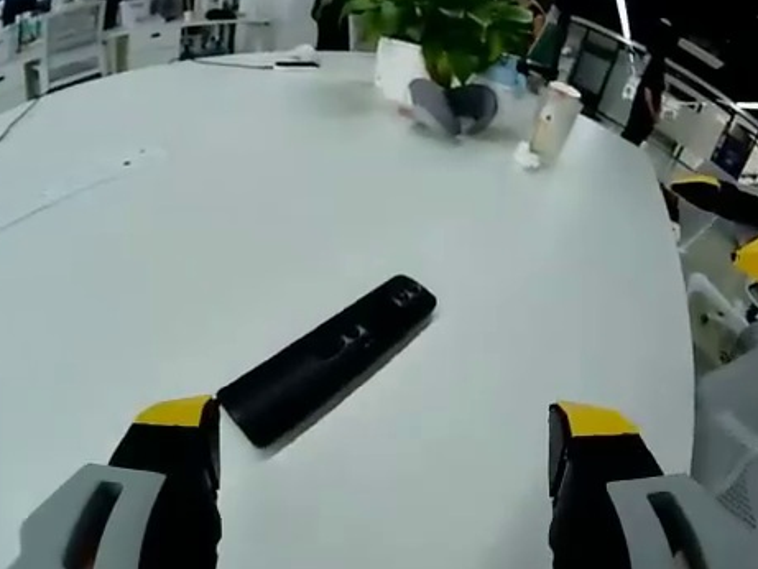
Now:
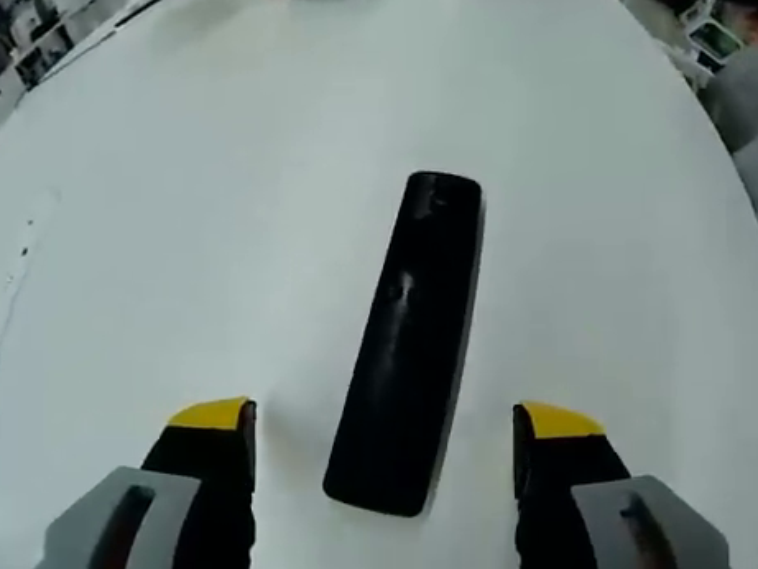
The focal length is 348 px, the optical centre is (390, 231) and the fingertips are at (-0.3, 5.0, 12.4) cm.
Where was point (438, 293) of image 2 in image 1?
[366, 349]
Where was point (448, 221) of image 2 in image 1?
[399, 305]
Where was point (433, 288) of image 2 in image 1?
[367, 345]
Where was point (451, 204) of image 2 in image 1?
[408, 298]
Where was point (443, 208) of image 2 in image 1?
[406, 303]
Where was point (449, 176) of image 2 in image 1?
[420, 287]
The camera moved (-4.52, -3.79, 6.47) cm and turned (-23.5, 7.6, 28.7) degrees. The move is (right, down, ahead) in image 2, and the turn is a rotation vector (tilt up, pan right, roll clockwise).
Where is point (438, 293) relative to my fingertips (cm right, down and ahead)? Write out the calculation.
In image 1: (366, 349)
Lens distortion: small
Corrected for the turn = (366, 349) rotated by (23.5, -7.6, -28.7) degrees = (346, 216)
Disparity in x = 346 - 438 = -92 px
Pixels from centre = 346 - 390 = -44 px
Depth = (focal length · move right - pixels from centre · move ahead) / disparity = (348 · (-4.52) - (-44) · 6.47) / (-92) = (-1572.96 - (-284.68)) / (-92) = -1288.28 / (-92) = 14.0 cm
Right of the camera = (x - centre x) · depth / focal length = (438 - 390) · 14.0 / 348 = 1.9 cm
Down from the camera = (y - centre y) · depth / focal length = (293 - 231) · 14.0 / 348 = 2.5 cm
From the fingertips = (right, down, depth) - fingertips = (1.9, 2.5, 14.0) - (-0.3, 5.0, 12.4) = (2.2, -2.5, 1.6) cm
Would closing now pinch that exact spot? no
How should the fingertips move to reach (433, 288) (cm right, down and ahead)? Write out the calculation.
In image 1: (367, 345)
Lens distortion: small
Corrected for the turn = (367, 345) rotated by (23.5, -7.6, -28.7) degrees = (345, 213)
Disparity in x = 345 - 433 = -88 px
Pixels from centre = 345 - 390 = -45 px
Depth = (focal length · move right - pixels from centre · move ahead) / disparity = (348 · (-4.52) - (-45) · 6.47) / (-88) = (-1572.96 - (-291.15)) / (-88) = -1281.81 / (-88) = 14.6 cm
Right of the camera = (x - centre x) · depth / focal length = (433 - 390) · 14.6 / 348 = 1.8 cm
Down from the camera = (y - centre y) · depth / focal length = (288 - 231) · 14.6 / 348 = 2.4 cm
From the fingertips = (right, down, depth) - fingertips = (1.8, 2.4, 14.6) - (-0.3, 5.0, 12.4) = (2.1, -2.6, 2.2) cm
Would closing now pinch that exact spot? no
